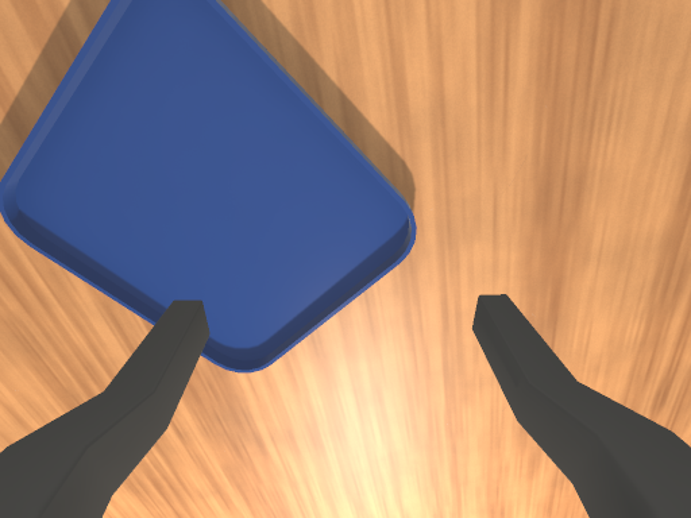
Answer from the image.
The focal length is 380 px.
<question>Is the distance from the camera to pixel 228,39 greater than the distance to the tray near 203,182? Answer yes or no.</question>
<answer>no</answer>
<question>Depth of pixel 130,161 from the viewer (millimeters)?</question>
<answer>around 175 millimeters</answer>
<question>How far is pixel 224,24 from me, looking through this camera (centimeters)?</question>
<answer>around 14.9 centimeters</answer>
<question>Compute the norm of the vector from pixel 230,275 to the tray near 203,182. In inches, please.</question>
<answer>around 2.1 inches</answer>
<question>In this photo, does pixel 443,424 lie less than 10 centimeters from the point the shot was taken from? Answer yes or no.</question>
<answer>no</answer>
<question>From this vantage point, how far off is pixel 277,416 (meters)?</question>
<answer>around 0.269 meters</answer>
